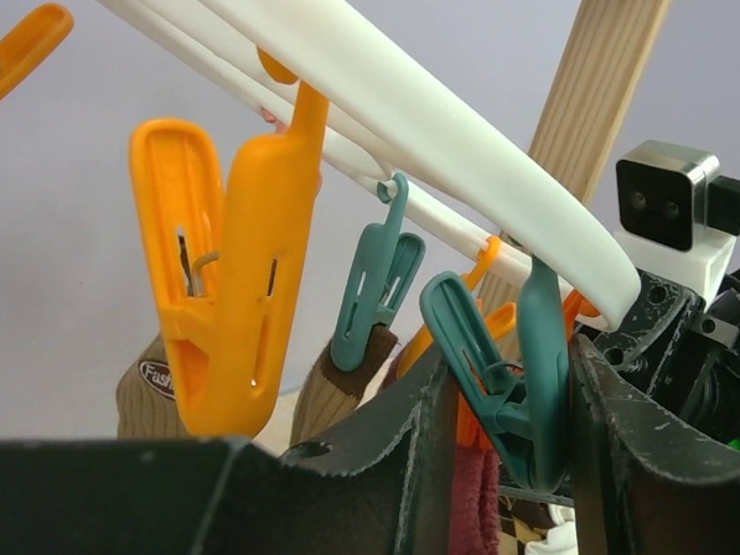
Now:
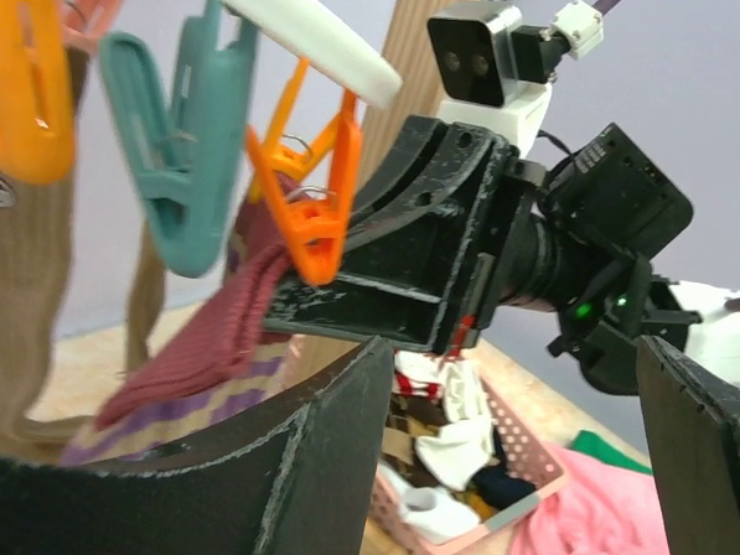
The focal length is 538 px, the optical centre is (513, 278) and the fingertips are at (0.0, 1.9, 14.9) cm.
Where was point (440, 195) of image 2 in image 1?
[632, 354]
